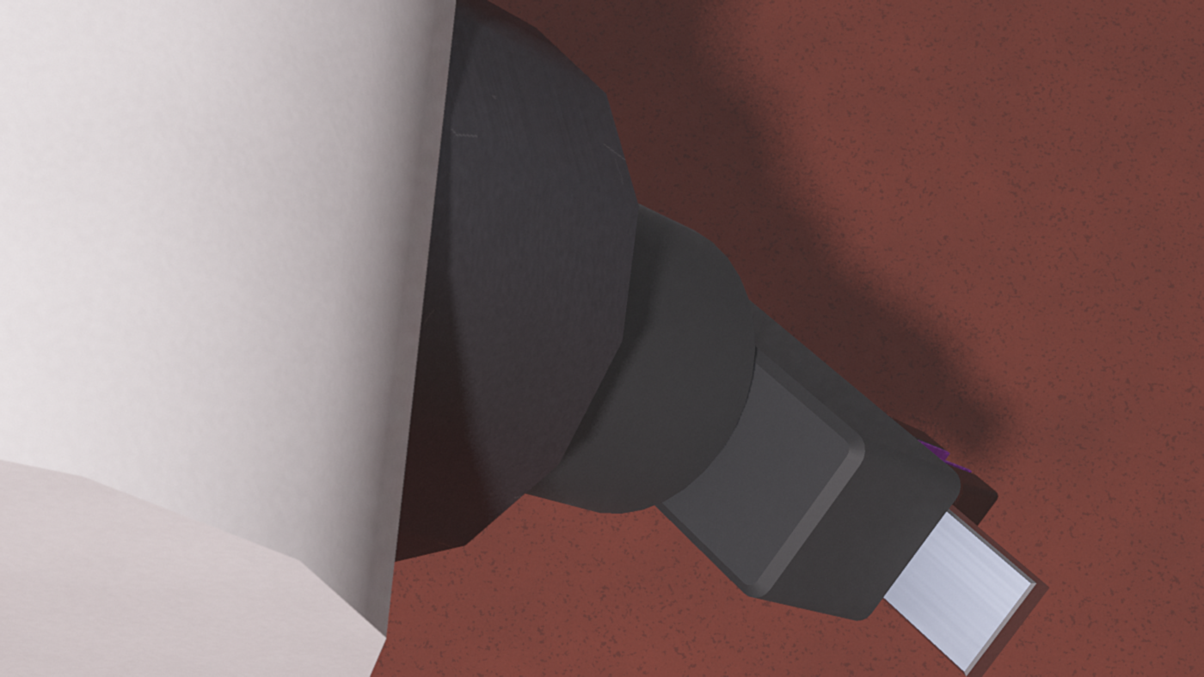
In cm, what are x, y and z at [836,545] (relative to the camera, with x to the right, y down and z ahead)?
(3.5, 3.1, 28.6)

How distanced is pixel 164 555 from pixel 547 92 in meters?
0.091

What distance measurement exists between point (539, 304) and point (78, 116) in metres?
0.076

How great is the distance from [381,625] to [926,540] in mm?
143

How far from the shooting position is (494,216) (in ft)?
0.715

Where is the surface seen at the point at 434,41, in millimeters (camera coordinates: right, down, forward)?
(-18, -32, 206)

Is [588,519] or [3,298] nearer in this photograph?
[3,298]

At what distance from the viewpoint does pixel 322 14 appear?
0.596ft

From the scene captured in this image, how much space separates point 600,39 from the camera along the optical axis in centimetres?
65.8

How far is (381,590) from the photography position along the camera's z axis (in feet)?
0.598

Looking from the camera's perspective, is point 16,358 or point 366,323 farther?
point 366,323

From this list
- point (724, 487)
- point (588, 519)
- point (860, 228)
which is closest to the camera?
point (724, 487)

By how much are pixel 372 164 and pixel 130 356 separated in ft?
0.131

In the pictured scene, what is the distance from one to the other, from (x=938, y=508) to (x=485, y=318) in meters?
0.109

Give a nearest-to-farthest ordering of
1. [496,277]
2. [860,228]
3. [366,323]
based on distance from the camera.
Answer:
[366,323], [496,277], [860,228]

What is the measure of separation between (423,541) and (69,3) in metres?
0.099

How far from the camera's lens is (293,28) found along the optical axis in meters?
0.178

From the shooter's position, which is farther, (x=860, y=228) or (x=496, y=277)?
(x=860, y=228)

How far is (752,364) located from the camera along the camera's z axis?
287 millimetres

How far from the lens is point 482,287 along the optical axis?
0.216 m

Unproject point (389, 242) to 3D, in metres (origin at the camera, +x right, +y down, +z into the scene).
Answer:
(-0.021, -0.010, 0.189)

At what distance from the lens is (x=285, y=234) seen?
171 mm

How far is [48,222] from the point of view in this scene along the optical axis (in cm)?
15.4
